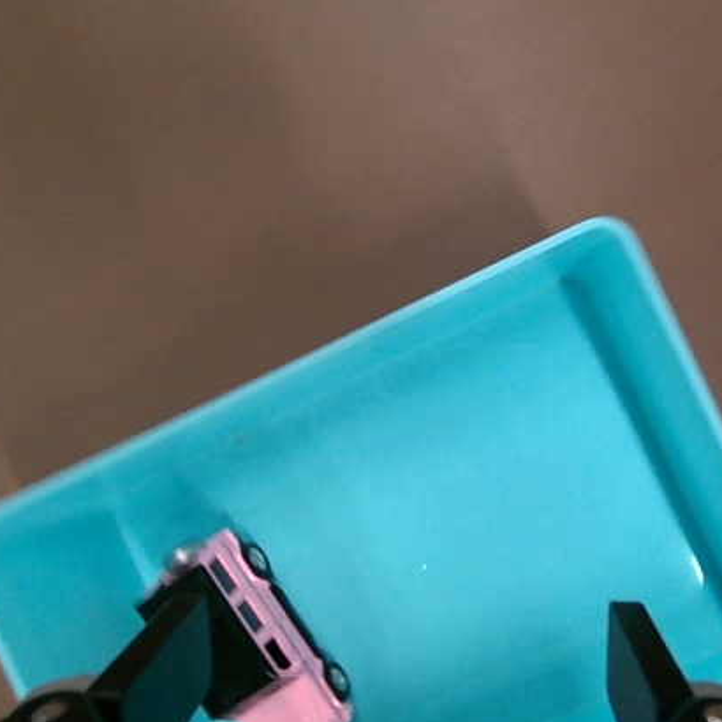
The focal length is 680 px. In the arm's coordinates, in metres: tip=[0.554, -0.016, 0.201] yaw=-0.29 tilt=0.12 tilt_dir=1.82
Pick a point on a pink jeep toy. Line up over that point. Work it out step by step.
Pink jeep toy: at (275, 682)
Spot straight below the gripper: (458, 477)
Error right in the image ~ -0.083 m
Error up in the image ~ -0.086 m
Image right, in the arm's axes = (cos(yaw), sin(yaw)) = (cos(-0.29), sin(-0.29)) = (0.958, -0.286)
Image up, in the arm's axes = (-sin(yaw), cos(yaw)) = (0.286, 0.958)
Move = error right * image right + error up * image up = -0.083 * (0.958, -0.286) + (-0.086) * (0.286, 0.958) = (-0.104, -0.059) m
Goal = tip + move = (0.554, -0.016) + (-0.104, -0.059) = (0.450, -0.075) m
Distance to move = sqrt((-0.104)**2 + (-0.059)**2) = 0.120 m
Lined up before moving (within 0.02 m)? 0.120 >= 0.02, so no
